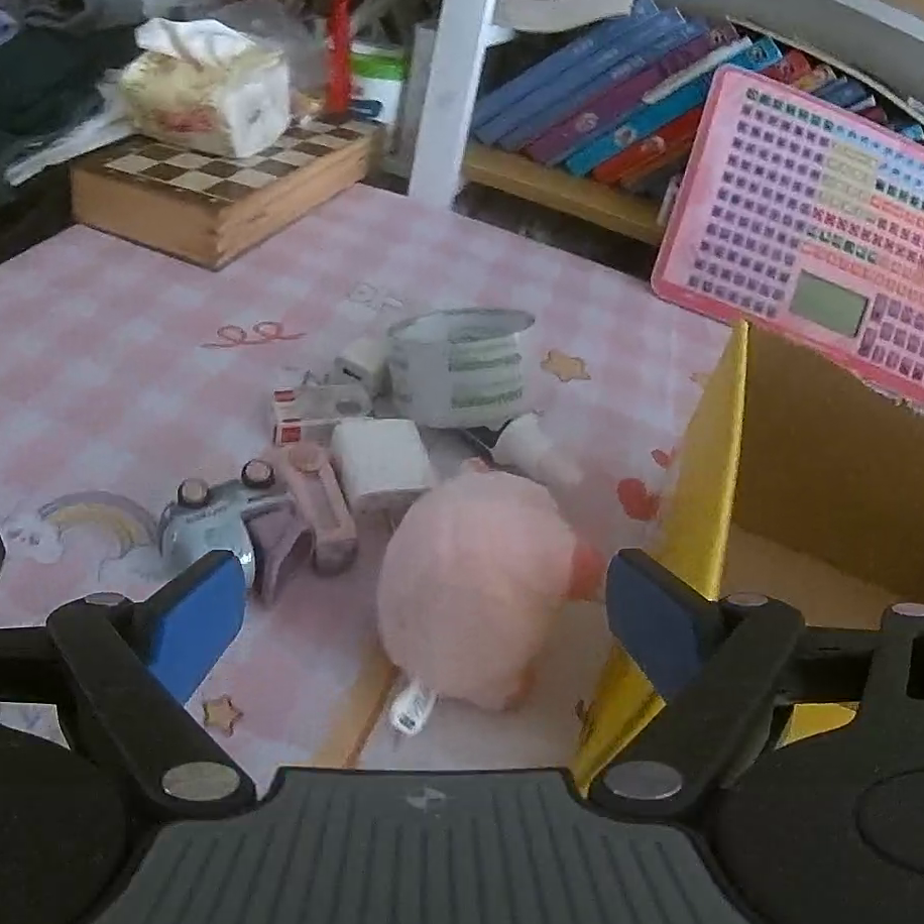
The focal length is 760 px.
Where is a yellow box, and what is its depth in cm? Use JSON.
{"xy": [818, 492], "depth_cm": 36.8}
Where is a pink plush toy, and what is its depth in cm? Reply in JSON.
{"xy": [482, 560], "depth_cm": 25.8}
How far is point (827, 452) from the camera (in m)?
0.35
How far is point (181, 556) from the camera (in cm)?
28.7
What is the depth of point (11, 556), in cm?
29.7
